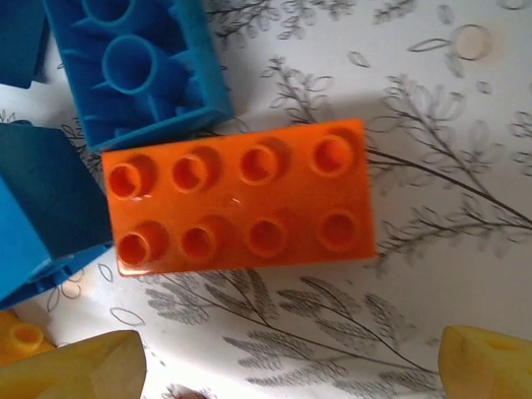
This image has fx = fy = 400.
In a horizontally flipped copy of this image, which side of the red-orange lego @ (274, 196) would the smooth-sided blue brick @ (35, 223) be on, left or right?
A. left B. right
B
From this camera angle, which side of the smooth-sided blue brick @ (35, 223) should you avoid searching to find the red-orange lego @ (274, 196): left or right?
A. right B. left
B
